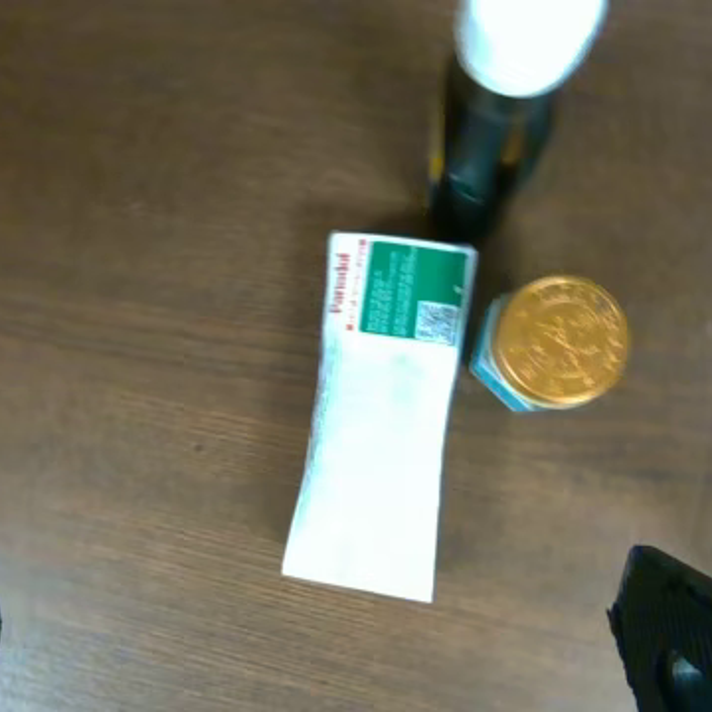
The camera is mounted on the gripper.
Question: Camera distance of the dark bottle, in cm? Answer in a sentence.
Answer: Measured from the camera, the dark bottle is 14.4 centimetres away.

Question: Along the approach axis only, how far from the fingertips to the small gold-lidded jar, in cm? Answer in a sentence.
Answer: The forward distance from the fingertips along the gripper's pointing direction to the small gold-lidded jar is 10.5 centimetres.

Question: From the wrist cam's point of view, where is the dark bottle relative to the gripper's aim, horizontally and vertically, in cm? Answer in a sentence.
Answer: The gripper is lined up with the dark bottle once it moves 4.8 centimetres to the right and 7.3 centimetres up.

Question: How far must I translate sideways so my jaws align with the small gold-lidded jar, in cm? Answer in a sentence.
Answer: To be in line with the small gold-lidded jar, the fingertips should slide 7.4 centimetres to the right.

